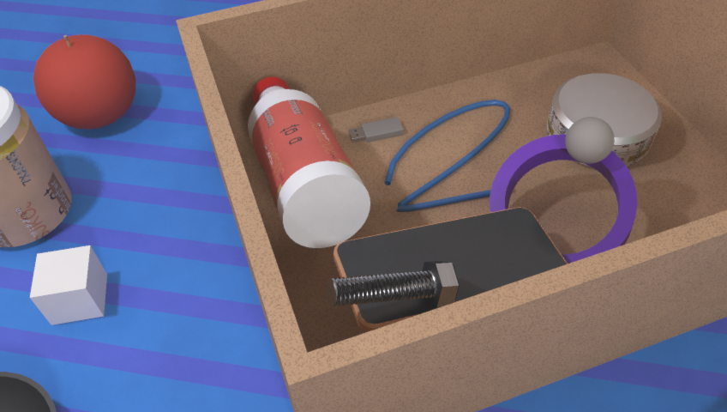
In this image, the depth of the bottle at (305, 166) is roughly 40 centimetres.
Relative to the camera, the phone at (459, 242) sits at a depth of 43 centimetres.
The range from the camera to the cube at (69, 285) is 43 centimetres.
Looking through the camera, the ball at (590, 140) is about 43 centimetres away.
The surface at (669, 374) lies at roughly 42 centimetres from the camera.
